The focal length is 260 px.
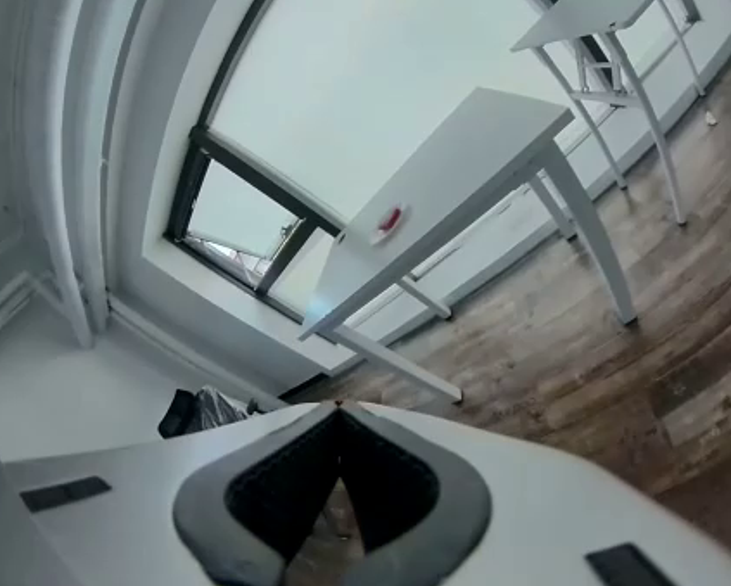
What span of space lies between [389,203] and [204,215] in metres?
1.446

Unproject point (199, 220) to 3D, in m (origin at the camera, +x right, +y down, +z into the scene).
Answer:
(-1.174, -0.505, 1.585)

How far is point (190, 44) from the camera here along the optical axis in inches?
23.76

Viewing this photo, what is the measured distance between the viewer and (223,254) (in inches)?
69.56

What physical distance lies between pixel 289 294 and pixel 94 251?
133.4 centimetres

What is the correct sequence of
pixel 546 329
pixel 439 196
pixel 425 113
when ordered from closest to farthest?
pixel 439 196, pixel 546 329, pixel 425 113

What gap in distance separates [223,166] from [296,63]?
2.429 ft

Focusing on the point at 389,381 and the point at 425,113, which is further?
the point at 389,381

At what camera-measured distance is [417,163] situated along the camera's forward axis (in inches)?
29.93

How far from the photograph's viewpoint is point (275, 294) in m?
1.928

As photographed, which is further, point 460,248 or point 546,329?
point 460,248

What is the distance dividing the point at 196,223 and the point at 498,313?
1.957m

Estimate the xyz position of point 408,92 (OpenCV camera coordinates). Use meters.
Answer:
(0.214, -0.887, 0.975)

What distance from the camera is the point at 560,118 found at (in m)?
0.300

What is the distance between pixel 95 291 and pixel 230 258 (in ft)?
3.324

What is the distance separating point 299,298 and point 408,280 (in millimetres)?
994

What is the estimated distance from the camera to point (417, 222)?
21.18 inches

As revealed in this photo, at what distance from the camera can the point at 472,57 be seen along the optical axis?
0.844m

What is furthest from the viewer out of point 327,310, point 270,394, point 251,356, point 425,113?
point 270,394

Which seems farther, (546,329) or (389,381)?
(389,381)

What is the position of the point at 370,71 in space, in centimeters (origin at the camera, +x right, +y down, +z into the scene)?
(4.6, -96.9, 92.4)

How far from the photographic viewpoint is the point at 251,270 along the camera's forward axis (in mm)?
1886

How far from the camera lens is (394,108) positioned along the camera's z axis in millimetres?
1028
